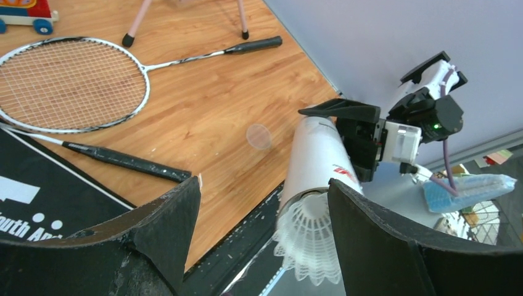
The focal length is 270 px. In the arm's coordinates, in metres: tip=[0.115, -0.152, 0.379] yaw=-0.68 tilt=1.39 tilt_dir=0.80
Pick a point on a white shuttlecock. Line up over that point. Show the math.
White shuttlecock: pixel (306, 248)
Going straight down, the gripper lands at: (163, 250)
Offset right in the picture ≈ 0.048 m
Offset up in the picture ≈ -0.029 m
Picture right, in the arm's axes = (cos(yaw), sin(yaw)) = (cos(-0.68), sin(-0.68)) = (0.778, -0.629)
Picture up, in the arm's axes = (-sin(yaw), cos(yaw)) = (0.629, 0.778)
Move = offset right × picture right + offset up × picture up = 0.048 × (0.778, -0.629) + (-0.029) × (0.629, 0.778) = (0.019, -0.053) m
Goal = tip + move = (0.115, -0.152) + (0.019, -0.053) = (0.134, -0.205) m
Length of the move = √(0.019² + (-0.053)²) = 0.056 m
Already lined up (within 0.02 m)? 0.056 ≥ 0.02, so no
